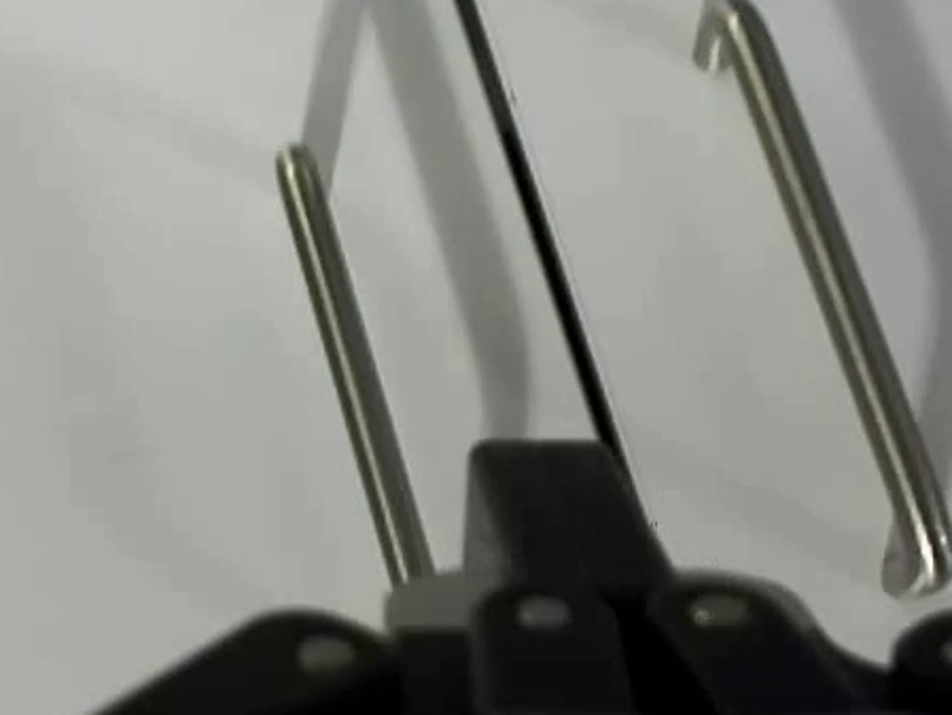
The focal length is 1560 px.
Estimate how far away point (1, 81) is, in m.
0.317
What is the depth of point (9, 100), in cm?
31.6
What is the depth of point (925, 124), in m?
0.278
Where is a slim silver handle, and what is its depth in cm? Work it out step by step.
Position in the image: (734, 39)
Opposite edges: (722, 0), (932, 589)
Size in pixels = sqrt((932 - 722)^2 + (589 - 0)^2) = 625 px
Physical size: about 11.0 cm
Depth = focal length * physical size / size in pixels = 1560 * 11.0 / 625 = 27.5 cm
